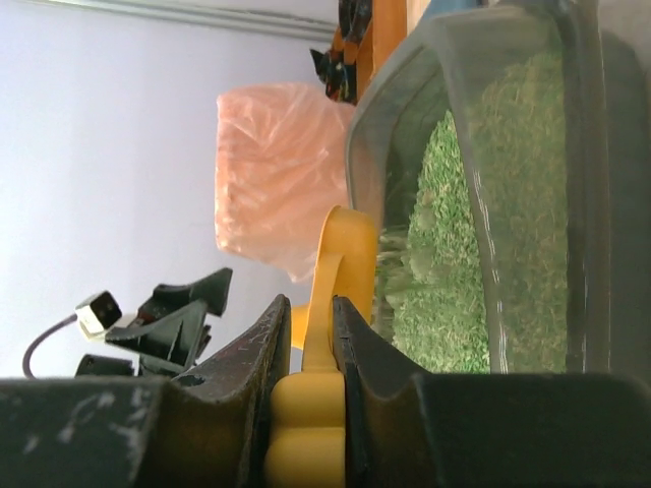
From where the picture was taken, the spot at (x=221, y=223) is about 0.529 m away.
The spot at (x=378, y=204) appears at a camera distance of 0.415 m.
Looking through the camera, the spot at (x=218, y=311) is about 0.546 m away.
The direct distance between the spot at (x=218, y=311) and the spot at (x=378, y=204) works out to 0.275 m.
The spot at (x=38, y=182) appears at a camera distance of 0.818 m.
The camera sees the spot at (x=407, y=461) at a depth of 0.040 m.
